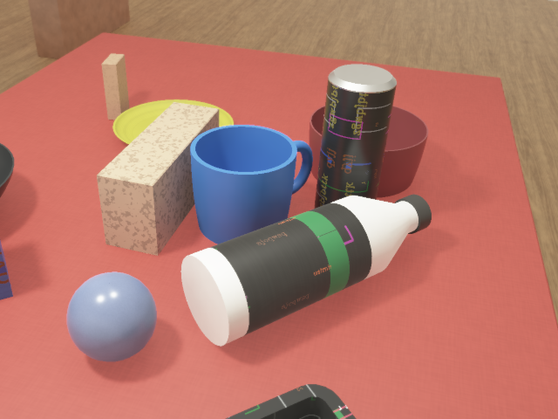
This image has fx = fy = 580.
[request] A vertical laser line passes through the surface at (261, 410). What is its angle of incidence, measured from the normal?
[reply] About 0 deg
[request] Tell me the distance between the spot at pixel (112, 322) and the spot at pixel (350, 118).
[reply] About 233 mm
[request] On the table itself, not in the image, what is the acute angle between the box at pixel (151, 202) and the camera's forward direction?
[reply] About 12 deg
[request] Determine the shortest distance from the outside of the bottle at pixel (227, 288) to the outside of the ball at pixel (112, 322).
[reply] About 27 mm
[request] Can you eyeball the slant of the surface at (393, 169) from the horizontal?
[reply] About 85 deg
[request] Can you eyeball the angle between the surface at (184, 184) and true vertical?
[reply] About 0 deg
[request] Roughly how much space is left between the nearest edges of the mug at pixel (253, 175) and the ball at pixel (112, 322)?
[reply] About 100 mm
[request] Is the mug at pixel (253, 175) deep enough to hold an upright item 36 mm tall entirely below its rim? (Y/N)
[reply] Y
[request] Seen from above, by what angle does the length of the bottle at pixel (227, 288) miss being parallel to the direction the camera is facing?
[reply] About 52 deg
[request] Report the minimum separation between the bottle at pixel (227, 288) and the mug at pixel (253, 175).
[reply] About 26 mm
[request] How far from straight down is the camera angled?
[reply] About 57 deg
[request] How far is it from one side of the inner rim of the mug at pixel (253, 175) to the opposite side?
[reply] About 79 mm
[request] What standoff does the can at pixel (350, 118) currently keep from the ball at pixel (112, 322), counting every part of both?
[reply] About 184 mm
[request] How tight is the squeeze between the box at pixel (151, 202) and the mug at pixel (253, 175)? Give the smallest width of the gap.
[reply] About 6 mm
